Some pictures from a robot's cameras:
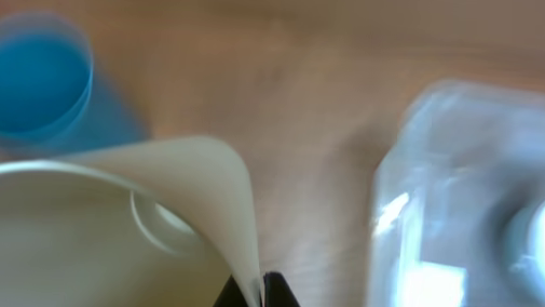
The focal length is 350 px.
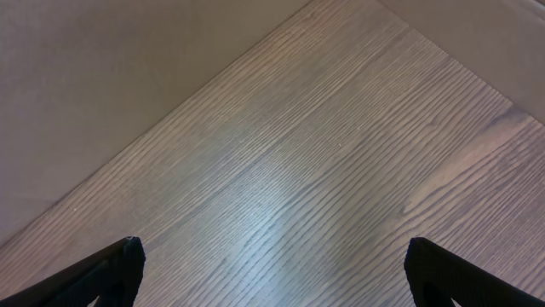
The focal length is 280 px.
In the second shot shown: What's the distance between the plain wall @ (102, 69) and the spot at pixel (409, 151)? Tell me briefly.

The straight-line distance between the plain wall @ (102, 69) and the spot at pixel (409, 151) is 17.7 in.

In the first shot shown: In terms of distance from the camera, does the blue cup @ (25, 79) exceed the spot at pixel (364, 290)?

no

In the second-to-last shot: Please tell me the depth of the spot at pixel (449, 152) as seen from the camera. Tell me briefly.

Measured from the camera, the spot at pixel (449, 152) is 14.1 in away.

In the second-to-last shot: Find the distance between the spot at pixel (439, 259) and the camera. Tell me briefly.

From the lens, the spot at pixel (439, 259) is about 14.2 in away.

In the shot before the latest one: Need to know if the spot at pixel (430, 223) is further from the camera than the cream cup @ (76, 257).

yes

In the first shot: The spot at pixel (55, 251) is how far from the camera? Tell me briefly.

The camera sees the spot at pixel (55, 251) at a depth of 4.6 in.

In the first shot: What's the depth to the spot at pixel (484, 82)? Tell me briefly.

Seen from the camera, the spot at pixel (484, 82) lies at a depth of 16.4 in.

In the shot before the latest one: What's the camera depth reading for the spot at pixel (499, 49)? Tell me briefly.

The spot at pixel (499, 49) sits 16.8 in from the camera.

